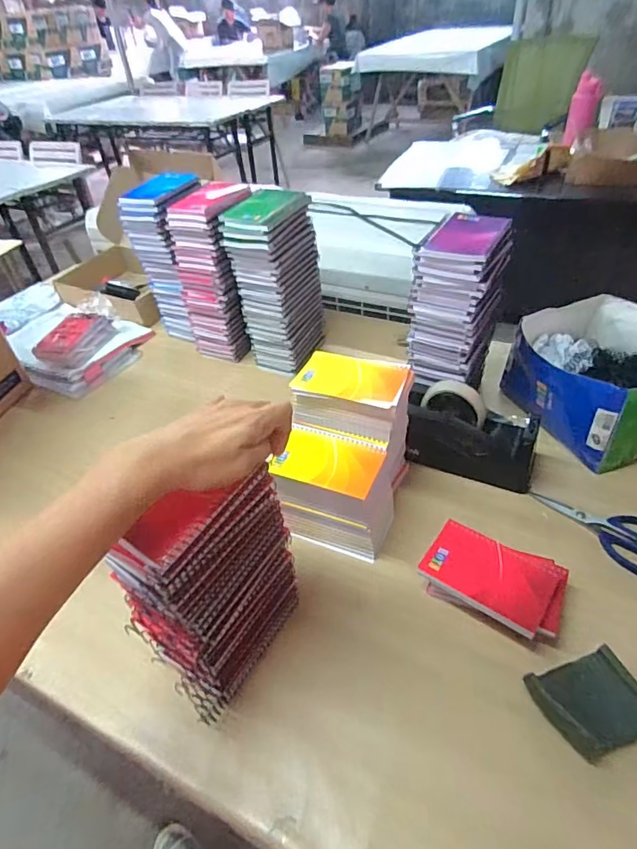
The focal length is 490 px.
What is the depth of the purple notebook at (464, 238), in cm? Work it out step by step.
Endpoints: (418, 256), (511, 222)
Physical size ≈ 13.0 cm
Apparent size = sqrt((511 - 418)^2 + (256 - 222)^2) = 99 px
Distance = focal length * physical size / apparent size = 490 * 13.0 / 99 = 64.3 cm
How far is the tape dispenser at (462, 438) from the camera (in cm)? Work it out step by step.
Endpoints: (408, 422), (535, 458)
Physical size ≈ 18.0 cm
Apparent size = sqrt((535 - 408)^2 + (458 - 422)^2) = 132 px
Distance = focal length * physical size / apparent size = 490 * 18.0 / 132 = 66.8 cm
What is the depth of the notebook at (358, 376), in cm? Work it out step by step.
Endpoints: (293, 377), (411, 386)
Physical size ≈ 14.4 cm
Apparent size = sqrt((411 - 293)^2 + (386 - 377)^2) = 118 px
Distance = focal length * physical size / apparent size = 490 * 14.4 / 118 = 59.8 cm
